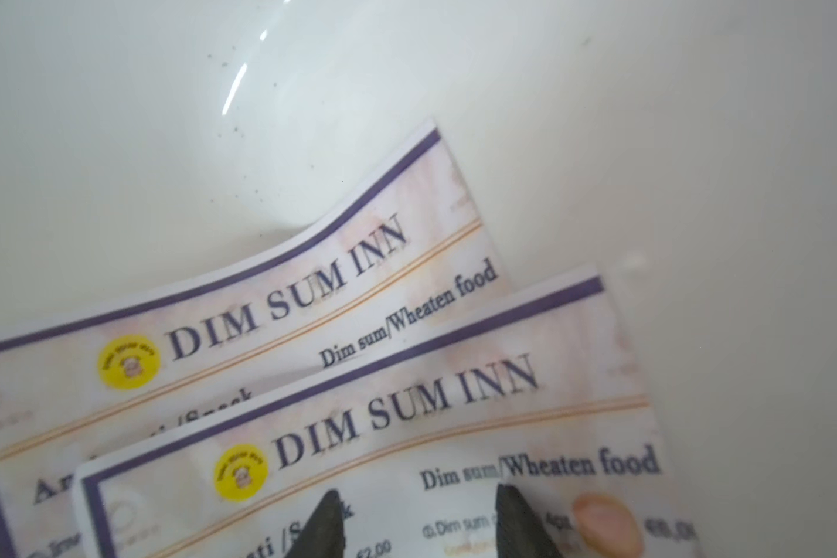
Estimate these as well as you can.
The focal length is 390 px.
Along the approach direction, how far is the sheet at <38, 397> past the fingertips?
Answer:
11mm forward.
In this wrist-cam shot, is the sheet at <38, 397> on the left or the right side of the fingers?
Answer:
Left, no doubt.
